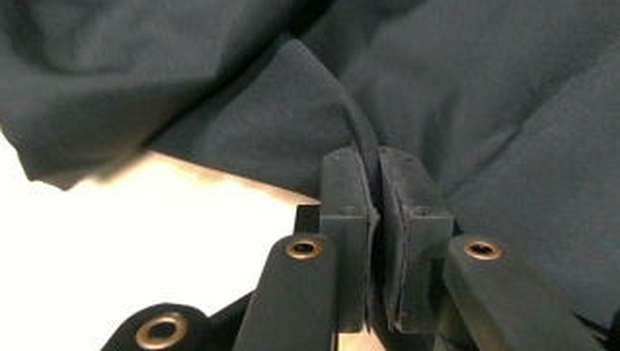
Operator: Quick one: how much further out is the surface at <400, 112> than the surface at <422, 209> in centimetres? Roughly is fine. Spell it out.
Robot: six centimetres
Operator: Ranking the surface at <195, 20> and the surface at <426, 301> by distance from the camera, which comes out farther?
Robot: the surface at <195, 20>
Operator: Say the depth of the surface at <283, 258>. Give it in centimetres. Roughly is fine. Spell it out.
Robot: seven centimetres
Operator: closer to camera: the surface at <453, 98> or the surface at <348, 162>?
Robot: the surface at <348, 162>
